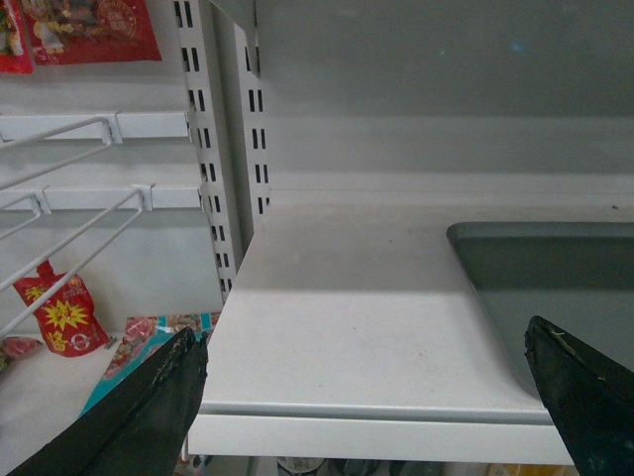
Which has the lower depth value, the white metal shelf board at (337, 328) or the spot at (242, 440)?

spot at (242, 440)

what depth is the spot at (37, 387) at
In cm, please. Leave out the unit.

59.3

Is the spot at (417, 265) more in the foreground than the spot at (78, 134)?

Yes.

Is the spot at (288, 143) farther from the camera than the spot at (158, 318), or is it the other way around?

spot at (158, 318)

